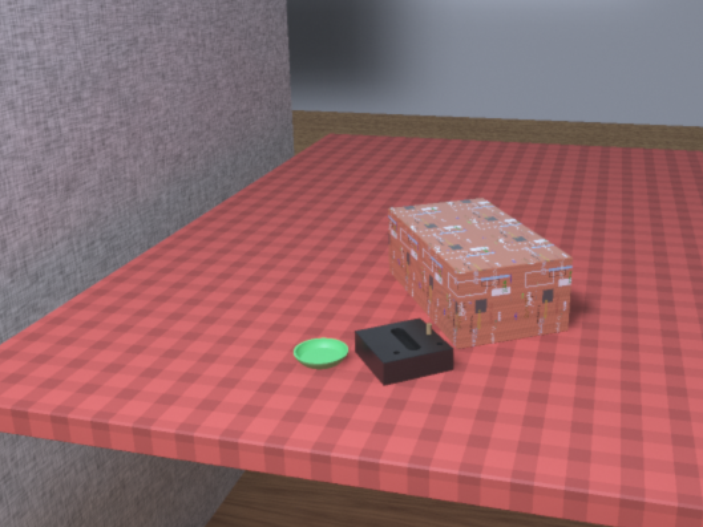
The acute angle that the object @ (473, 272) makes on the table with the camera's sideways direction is 75 degrees.
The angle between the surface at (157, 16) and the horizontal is 90 degrees.
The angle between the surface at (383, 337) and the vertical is 89 degrees.
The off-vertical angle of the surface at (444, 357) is 1 degree.
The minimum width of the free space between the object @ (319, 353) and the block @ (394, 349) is 0.4 inches.
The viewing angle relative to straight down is 69 degrees.
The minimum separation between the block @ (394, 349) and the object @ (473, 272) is 0.9 inches.
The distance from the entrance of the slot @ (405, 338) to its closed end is 0.3 inches.
